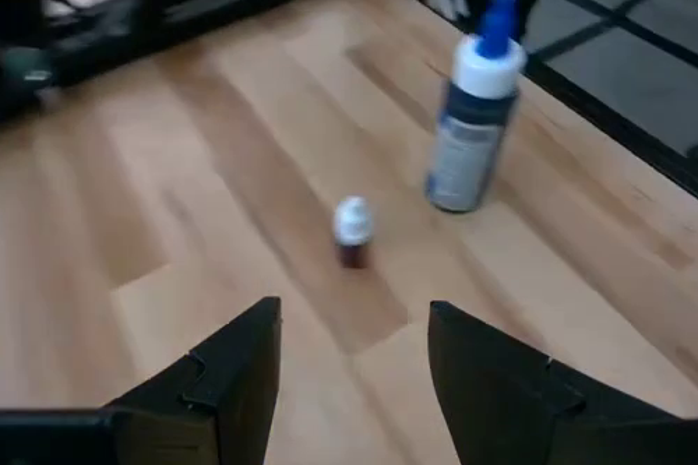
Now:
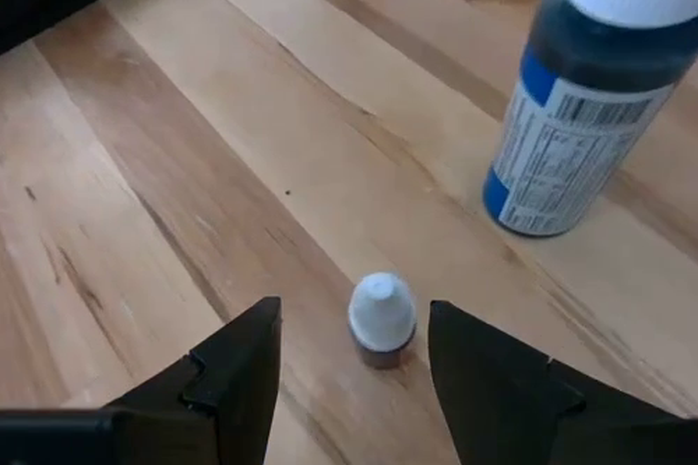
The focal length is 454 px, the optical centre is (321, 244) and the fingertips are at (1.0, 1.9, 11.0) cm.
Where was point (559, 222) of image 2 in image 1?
[460, 200]
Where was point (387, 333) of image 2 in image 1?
[356, 233]
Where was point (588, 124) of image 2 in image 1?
[466, 141]
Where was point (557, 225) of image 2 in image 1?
[460, 202]
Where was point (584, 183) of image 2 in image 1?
[469, 175]
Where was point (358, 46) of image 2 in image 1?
[365, 91]
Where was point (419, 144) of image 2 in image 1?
[393, 152]
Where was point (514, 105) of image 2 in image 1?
[437, 130]
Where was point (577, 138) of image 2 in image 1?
[463, 148]
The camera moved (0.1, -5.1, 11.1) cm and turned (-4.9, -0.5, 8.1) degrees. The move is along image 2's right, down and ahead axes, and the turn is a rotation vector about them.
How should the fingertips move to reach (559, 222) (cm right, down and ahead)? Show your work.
Match in image 1: (460, 200)
Lens distortion: small
With the camera's turn undone = (460, 200) rotated by (4.9, 0.5, -8.1) degrees = (456, 140)
Shift in x = 456 - 559 = -103 px
Pixels from centre = 456 - 321 = 135 px
Depth = (focal length * move right - pixels from centre * move ahead) / shift = (454 * 0.1 - 135 * 11.1) / (-103) = (45.4 - 1498.5) / (-103) = -1453.1 / (-103) = 14.1 cm
Right of the camera = (x - centre x) * depth / focal length = (559 - 321) * 14.1 / 454 = 7.4 cm
Down from the camera = (y - centre y) * depth / focal length = (222 - 244) * 14.1 / 454 = -0.7 cm
Offset = (right, down, depth) - fingertips = (7.4, -0.7, 14.1) - (1.0, 1.9, 11.0) = (6.4, -2.6, 3.1) cm
Between the fingers? no
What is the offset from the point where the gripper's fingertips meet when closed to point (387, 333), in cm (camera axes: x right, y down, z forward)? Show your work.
Match in image 1: (356, 233)
Lens distortion: small
With the camera's turn undone = (356, 233) rotated by (4.9, 0.5, -8.1) degrees = (356, 189)
Shift in y = 189 - 333 = -144 px
Pixels from centre = 189 - 244 = -55 px
Depth = (focal length * move down - pixels from centre * move ahead) / shift = (454 * (-5.1) - (-55) * 11.1) / (-144) = (-2315.4 - (-610.5)) / (-144) = -1704.9 / (-144) = 11.8 cm
Right of the camera = (x - centre x) * depth / focal length = (387 - 321) * 11.8 / 454 = 1.7 cm
Down from the camera = (y - centre y) * depth / focal length = (333 - 244) * 11.8 / 454 = 2.3 cm
Offset = (right, down, depth) - fingertips = (1.7, 2.3, 11.8) - (1.0, 1.9, 11.0) = (0.7, 0.4, 0.8) cm
Between the fingers? maybe
